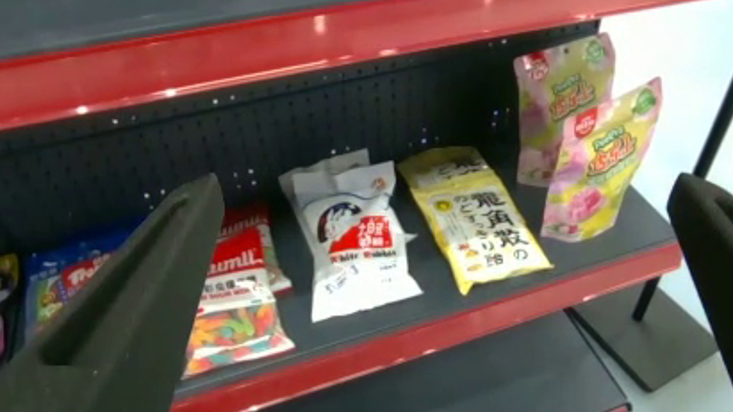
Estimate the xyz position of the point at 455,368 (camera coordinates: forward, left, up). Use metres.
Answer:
(1.174, -0.182, -0.332)

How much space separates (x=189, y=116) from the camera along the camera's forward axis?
791 millimetres

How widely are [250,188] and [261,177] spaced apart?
0.081 ft

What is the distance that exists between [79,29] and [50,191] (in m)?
0.463

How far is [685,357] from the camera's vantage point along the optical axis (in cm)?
133.7

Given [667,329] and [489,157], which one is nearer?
[489,157]

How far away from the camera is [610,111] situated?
721 mm

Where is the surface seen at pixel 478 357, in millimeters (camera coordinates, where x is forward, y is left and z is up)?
(1188, -233, -314)

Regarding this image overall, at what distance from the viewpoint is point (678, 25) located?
230.0cm

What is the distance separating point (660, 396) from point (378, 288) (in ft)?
2.884

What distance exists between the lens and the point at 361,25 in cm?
41.9

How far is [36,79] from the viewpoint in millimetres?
376

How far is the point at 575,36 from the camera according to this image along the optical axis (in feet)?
2.975

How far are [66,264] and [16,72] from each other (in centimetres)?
46.3

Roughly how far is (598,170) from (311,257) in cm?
40.6

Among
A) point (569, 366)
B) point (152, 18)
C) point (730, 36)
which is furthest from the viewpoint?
point (730, 36)

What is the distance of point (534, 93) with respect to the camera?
2.659ft

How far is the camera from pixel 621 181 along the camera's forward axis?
79.7cm

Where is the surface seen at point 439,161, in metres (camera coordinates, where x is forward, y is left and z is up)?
(0.922, -0.117, 0.070)

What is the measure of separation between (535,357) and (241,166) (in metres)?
0.725

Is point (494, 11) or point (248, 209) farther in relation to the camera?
point (248, 209)

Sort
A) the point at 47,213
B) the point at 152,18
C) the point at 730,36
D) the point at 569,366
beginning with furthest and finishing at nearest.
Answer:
the point at 730,36
the point at 569,366
the point at 47,213
the point at 152,18

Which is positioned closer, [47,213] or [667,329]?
[47,213]
